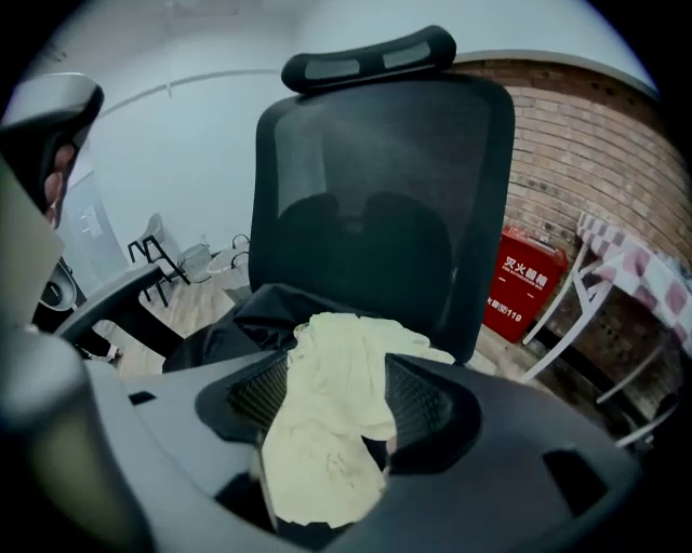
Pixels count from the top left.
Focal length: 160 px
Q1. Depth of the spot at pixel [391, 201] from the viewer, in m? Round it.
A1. 0.23 metres

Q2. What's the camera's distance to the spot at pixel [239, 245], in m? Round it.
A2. 0.92 metres

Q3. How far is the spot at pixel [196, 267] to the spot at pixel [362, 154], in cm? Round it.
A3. 168 centimetres

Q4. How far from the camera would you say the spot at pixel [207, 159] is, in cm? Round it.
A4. 112 centimetres

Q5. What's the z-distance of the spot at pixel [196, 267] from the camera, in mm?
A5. 1212 millimetres

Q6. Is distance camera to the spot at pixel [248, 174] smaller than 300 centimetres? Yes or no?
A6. Yes

